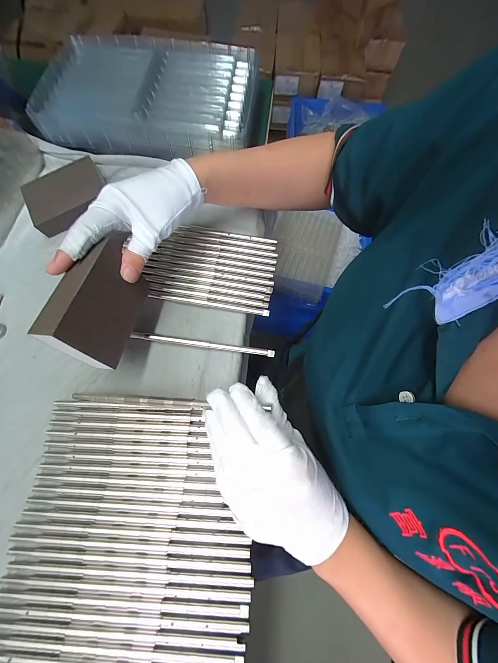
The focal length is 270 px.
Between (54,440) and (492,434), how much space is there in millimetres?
348

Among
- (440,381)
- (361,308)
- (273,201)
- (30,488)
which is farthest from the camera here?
(273,201)

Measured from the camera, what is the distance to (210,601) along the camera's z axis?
22.4cm

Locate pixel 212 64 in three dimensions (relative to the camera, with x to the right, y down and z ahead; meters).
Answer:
(-0.050, -0.373, 0.373)

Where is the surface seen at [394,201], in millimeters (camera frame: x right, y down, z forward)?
(123, -110, 226)

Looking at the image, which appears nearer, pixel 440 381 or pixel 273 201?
pixel 440 381

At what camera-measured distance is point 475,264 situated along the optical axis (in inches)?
5.16

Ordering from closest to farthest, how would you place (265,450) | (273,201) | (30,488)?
(265,450) < (30,488) < (273,201)

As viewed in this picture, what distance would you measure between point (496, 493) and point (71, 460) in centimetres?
33.1

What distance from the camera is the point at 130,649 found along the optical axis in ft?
0.70

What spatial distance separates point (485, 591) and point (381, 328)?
16.0cm

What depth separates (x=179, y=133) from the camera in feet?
1.14

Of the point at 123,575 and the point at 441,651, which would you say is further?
the point at 123,575

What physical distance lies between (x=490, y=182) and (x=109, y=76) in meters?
0.48

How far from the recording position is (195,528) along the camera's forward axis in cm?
24.2

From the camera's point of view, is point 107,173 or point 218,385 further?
point 107,173

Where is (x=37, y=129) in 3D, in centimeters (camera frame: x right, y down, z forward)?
(-28.3, -27.1, 35.9)

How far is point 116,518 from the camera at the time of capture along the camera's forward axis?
0.800 ft

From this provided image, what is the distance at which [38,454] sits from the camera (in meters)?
0.26

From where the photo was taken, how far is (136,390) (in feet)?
0.94

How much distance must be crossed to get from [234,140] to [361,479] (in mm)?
395

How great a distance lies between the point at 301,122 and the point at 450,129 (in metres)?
1.14

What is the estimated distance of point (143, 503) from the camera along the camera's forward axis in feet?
0.81
